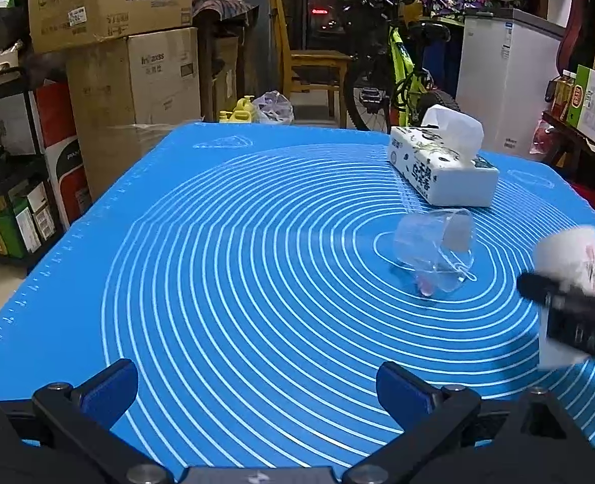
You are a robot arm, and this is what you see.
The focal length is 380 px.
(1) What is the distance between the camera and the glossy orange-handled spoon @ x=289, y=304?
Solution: I can't see the glossy orange-handled spoon here.
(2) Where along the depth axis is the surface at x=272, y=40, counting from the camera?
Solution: 199.3 cm
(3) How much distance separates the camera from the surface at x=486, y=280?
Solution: 30.1 cm
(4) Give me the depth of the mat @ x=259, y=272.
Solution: 29.3 cm
